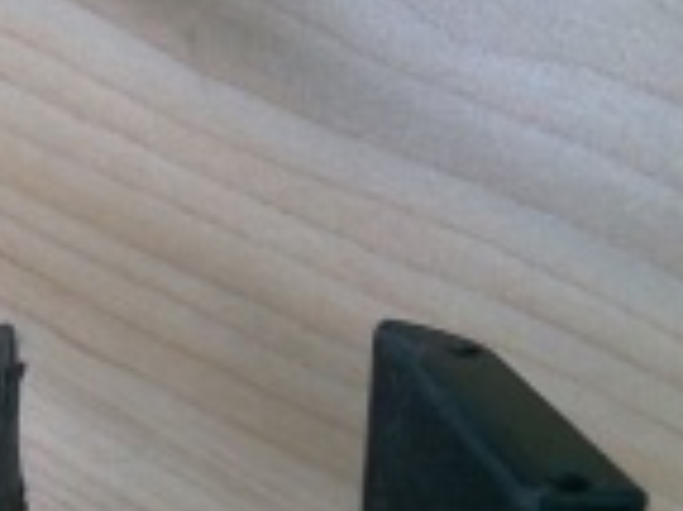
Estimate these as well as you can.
In camera coordinates, pixel (193,499) has a depth of 0.152 m.
Pixel (484,508) lies at roughly 0.079 m from the camera.
Pixel (2,2) lies at a distance from pixel (140,265) of about 0.045 m.
The distance from the camera to pixel (537,140) comes out to 0.166 m.
Pixel (140,265) lies at roughly 0.153 m from the camera.
Pixel (327,136) lies at a distance from pixel (642,327) of about 0.055 m.
Pixel (642,327) sits 0.167 m from the camera.
